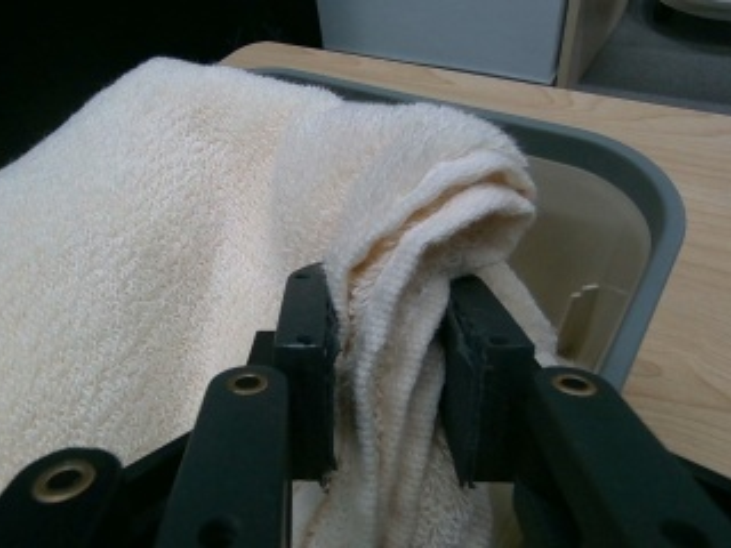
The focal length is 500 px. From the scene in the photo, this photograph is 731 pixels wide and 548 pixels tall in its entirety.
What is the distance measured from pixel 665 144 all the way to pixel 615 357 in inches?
9.09

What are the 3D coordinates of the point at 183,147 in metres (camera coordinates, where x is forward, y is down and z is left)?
(0.140, -0.037, 0.053)

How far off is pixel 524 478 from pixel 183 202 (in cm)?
10.6

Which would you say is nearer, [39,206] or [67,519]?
[67,519]

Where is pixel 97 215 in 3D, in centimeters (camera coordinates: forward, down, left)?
(12.8, -1.6, 7.2)

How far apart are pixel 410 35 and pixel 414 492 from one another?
147.1 cm

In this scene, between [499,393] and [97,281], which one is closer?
[499,393]

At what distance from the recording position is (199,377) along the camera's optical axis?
0.117m

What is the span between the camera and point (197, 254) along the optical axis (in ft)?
0.416

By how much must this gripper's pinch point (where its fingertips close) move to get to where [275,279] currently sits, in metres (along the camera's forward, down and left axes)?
(0.006, -0.005, 0.024)

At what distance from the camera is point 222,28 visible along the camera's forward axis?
1.112 meters

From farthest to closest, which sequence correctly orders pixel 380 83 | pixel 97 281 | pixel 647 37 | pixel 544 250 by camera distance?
pixel 647 37
pixel 380 83
pixel 544 250
pixel 97 281

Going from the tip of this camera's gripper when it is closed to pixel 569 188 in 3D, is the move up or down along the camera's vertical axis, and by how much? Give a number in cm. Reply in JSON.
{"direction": "up", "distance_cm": 3.5}

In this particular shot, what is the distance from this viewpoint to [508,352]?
0.242 ft

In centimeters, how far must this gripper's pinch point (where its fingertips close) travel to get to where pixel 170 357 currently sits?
5.1

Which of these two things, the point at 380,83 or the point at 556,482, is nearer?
the point at 556,482

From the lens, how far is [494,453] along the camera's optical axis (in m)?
0.077

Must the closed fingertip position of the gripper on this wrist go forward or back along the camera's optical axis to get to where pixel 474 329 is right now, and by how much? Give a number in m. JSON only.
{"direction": "back", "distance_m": 0.033}

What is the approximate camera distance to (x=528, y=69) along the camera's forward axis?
51.03 inches

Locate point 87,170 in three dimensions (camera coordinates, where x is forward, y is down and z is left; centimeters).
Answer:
(13.9, -3.0, 8.1)

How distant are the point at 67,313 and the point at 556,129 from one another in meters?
0.150

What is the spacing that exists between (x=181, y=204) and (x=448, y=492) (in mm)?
97

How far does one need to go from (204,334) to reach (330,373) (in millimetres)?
54

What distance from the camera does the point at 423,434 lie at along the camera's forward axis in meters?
0.086

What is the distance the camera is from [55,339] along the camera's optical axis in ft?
0.355

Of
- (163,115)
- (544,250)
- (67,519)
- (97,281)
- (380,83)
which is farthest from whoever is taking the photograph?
(380,83)

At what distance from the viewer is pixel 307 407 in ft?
0.247
